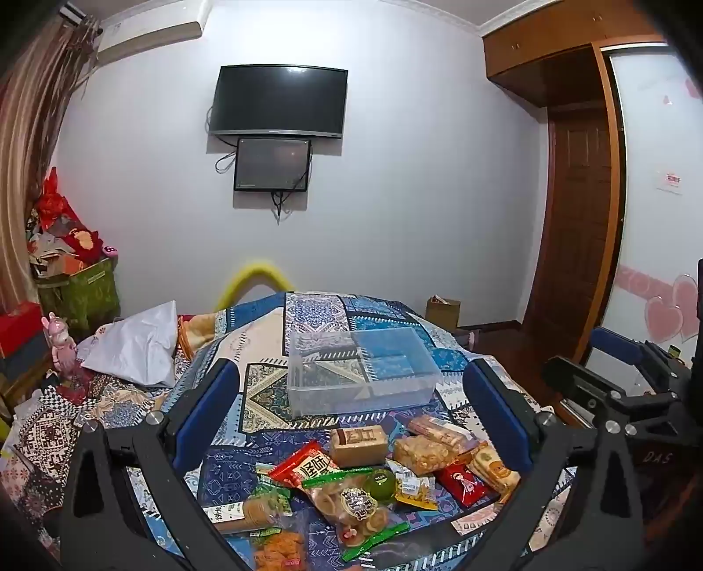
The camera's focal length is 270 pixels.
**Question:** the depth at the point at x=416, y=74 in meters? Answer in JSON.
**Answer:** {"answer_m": 1.3}

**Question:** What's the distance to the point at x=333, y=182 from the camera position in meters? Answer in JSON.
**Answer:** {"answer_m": 1.4}

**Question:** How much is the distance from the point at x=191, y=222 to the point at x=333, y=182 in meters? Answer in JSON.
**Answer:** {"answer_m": 0.8}

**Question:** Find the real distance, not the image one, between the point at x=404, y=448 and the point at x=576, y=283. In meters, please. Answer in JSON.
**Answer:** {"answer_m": 2.0}

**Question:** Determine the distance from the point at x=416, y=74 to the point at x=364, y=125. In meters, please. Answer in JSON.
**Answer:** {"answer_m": 0.6}

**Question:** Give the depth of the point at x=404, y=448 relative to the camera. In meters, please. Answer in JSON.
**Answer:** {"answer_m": 0.3}

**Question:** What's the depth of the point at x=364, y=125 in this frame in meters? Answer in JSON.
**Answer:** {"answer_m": 1.4}

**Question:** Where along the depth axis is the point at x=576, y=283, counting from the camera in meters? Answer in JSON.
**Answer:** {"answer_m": 1.5}

